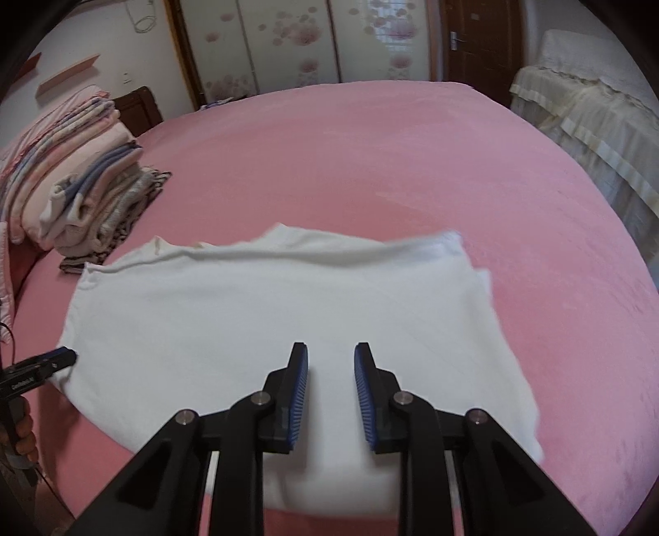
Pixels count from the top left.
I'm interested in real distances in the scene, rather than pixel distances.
Q: The point at 163,266 to the point at 279,152, how far?
A: roughly 0.28 m
Q: Need depth of the point at 356,433 from the camera.
A: roughly 0.13 m
Q: Need the closer of the point at 163,266 and the point at 135,389 to the camera.
A: the point at 135,389
Q: Quick one: depth of the point at 463,467?
A: roughly 0.05 m
Q: What distance separates the point at 371,328 from the camera?
A: roughly 0.17 m
Q: Tell me whether the point at 338,198 is closer to the camera than the point at 279,152. True or false?
A: true
Q: Give an estimate of the distance between the point at 463,467 and the point at 135,389.
A: roughly 0.23 m
